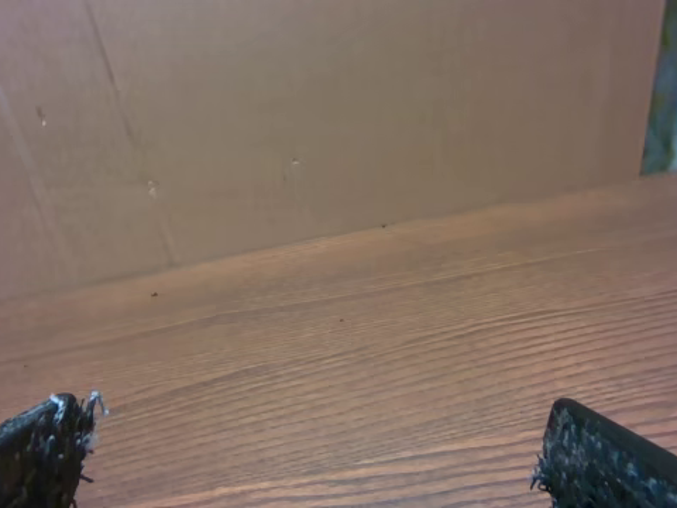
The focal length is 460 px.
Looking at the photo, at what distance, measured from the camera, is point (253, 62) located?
54.3 centimetres

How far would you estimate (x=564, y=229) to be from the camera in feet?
1.79

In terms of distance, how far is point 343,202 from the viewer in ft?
2.05

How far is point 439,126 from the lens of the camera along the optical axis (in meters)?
0.59

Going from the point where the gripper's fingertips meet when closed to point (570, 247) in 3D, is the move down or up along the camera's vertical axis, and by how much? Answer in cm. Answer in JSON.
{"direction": "up", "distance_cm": 4.1}

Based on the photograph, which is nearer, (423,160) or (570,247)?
(570,247)

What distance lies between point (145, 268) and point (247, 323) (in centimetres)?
24.5

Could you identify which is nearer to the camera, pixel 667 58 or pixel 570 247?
pixel 570 247

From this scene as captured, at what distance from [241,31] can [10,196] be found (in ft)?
1.21

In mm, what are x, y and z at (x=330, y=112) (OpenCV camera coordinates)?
(-10, -178, 575)

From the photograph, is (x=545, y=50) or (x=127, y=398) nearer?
(x=127, y=398)

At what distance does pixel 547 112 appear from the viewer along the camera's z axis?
601 millimetres

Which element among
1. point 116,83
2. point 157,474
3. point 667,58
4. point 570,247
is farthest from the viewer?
point 667,58

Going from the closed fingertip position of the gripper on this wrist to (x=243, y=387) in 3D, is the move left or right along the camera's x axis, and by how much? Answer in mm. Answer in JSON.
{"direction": "left", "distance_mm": 78}

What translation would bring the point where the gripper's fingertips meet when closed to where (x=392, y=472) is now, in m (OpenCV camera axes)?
(0.038, 0.105, 0.198)

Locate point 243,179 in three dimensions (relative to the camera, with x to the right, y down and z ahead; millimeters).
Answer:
(-126, -97, 599)

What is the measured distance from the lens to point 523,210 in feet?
2.00

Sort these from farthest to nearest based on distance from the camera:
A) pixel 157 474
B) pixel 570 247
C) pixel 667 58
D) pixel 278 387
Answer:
pixel 667 58 > pixel 570 247 > pixel 278 387 > pixel 157 474

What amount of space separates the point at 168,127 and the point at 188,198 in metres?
0.09

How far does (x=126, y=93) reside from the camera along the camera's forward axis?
21.33 inches

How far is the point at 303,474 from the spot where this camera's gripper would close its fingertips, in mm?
235

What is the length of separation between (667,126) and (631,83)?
0.09 m

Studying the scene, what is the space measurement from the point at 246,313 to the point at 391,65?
0.34 meters

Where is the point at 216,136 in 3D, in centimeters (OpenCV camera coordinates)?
(-15.5, -14.9, 57.3)

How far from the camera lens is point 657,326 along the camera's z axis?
1.221 ft

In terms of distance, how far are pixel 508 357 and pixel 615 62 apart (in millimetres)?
443

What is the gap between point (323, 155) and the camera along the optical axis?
0.60 meters
